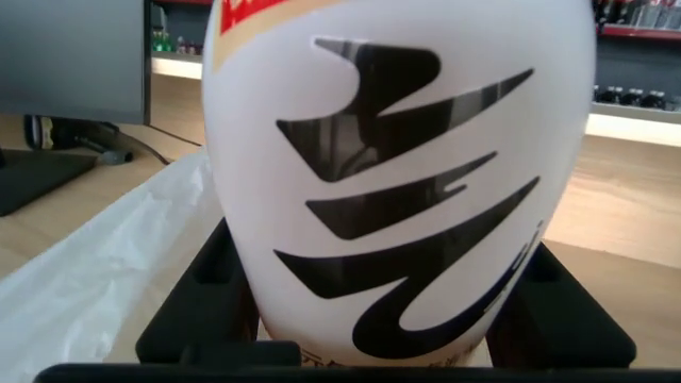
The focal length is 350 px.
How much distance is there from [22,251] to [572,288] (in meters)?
0.462

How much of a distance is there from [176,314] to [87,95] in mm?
459

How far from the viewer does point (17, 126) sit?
51.4 centimetres

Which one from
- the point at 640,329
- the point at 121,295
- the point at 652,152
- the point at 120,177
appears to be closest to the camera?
the point at 121,295

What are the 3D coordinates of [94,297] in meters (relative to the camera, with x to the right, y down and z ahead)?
(-0.067, 0.029, 0.093)

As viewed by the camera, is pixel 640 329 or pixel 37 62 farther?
pixel 37 62

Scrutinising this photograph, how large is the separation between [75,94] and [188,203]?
1.287 ft

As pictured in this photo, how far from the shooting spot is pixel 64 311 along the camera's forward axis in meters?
0.088

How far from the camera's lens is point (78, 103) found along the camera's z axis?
417mm

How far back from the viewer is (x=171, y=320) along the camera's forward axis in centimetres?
6.9

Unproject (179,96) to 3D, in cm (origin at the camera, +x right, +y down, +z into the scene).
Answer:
(-25.1, -14.6, 54.1)

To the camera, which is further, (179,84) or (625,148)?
(179,84)

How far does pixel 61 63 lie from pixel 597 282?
661 millimetres

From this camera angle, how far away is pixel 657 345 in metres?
0.303

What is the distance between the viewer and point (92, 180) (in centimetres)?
50.2

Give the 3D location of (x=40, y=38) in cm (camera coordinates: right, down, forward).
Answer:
(-35.0, -17.7, 40.5)

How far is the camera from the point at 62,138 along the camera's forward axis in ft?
1.902

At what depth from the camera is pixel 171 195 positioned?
0.452ft

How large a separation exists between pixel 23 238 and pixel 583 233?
2.131 feet

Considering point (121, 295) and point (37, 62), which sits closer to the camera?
point (121, 295)

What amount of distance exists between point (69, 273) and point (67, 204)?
43.2cm

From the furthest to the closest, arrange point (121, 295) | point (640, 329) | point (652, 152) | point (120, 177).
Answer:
point (120, 177)
point (652, 152)
point (640, 329)
point (121, 295)

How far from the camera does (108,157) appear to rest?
0.545 m
